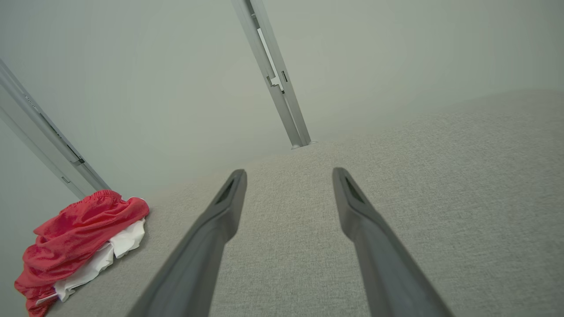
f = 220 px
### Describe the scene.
A bunched-up red cloth with some white cloth lies at the left on a grey textured surface. Behind it is a pale wall or panel with slotted metal rails that look tilted in the view. Two dark gripper fingers reach in from the bottom, with nothing between them.

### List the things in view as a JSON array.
["red cloth", "white cloth", "grey textured surface", "metal rails", "pale wall or panel", "gripper fingers"]

### How far are the point near (75,234) and the surface at (265,233) from each other? Tell me briefly.
About 31.9 centimetres apart.

### Is the surface at (293,168) more in the foreground than the surface at (463,282)? (Y/N)
N

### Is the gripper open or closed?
The gripper is open.

### What is the distance between the camera and the surface at (265,233)? Tell me briefly.
The surface at (265,233) sits about 29.1 centimetres away.

